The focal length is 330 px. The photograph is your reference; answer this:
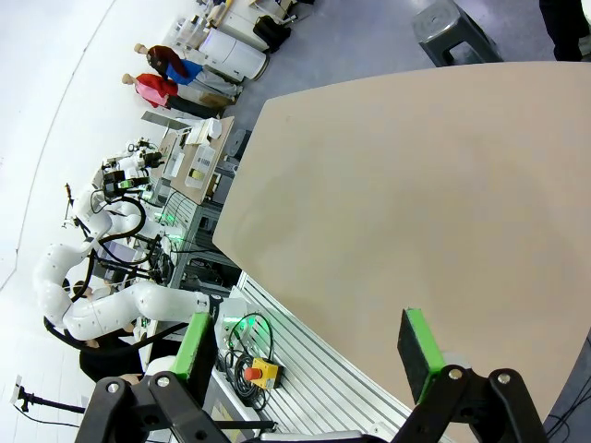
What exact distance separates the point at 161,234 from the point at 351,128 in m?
1.705

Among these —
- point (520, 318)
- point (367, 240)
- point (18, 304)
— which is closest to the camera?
point (520, 318)

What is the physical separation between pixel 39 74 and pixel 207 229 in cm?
414.9

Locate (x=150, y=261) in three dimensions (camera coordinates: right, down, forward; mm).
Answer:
(-1125, 264, 2388)

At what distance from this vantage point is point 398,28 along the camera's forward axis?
6.835 feet

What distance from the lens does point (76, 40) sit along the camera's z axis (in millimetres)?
3701

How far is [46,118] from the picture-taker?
3.818 meters

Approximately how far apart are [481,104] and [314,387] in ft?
2.463

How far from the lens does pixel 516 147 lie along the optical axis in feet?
1.391

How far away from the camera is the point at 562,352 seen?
298mm

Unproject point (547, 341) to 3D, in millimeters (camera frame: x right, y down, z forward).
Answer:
(316, 145, 320)

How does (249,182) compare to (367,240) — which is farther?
(249,182)

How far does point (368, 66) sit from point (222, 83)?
119.11 inches

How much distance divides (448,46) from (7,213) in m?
5.746

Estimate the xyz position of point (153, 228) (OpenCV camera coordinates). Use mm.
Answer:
(-998, 8, 2188)

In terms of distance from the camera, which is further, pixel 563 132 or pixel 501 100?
pixel 501 100

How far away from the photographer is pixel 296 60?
10.900ft

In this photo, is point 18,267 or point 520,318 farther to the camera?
point 18,267

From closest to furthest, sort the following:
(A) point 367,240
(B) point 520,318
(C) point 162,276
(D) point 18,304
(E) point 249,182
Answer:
(B) point 520,318 → (A) point 367,240 → (E) point 249,182 → (C) point 162,276 → (D) point 18,304

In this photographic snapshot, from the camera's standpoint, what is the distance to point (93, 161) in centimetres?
441.2

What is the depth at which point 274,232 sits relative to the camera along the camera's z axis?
0.907m

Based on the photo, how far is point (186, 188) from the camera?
2.199 metres

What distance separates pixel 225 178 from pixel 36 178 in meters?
3.890
